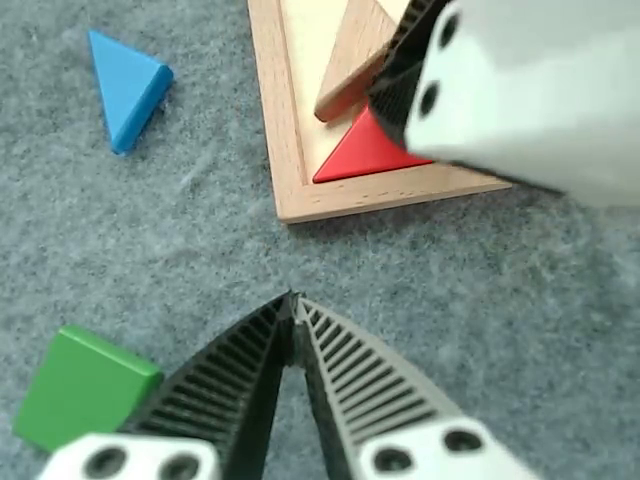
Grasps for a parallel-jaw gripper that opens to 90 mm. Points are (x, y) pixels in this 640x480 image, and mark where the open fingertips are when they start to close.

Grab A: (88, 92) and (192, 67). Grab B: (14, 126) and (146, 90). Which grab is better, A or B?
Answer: A

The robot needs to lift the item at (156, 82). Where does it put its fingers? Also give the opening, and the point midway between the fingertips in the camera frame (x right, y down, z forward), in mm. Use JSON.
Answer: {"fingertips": [[80, 109], [206, 64]], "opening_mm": 47, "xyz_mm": [-61, -53, 156]}

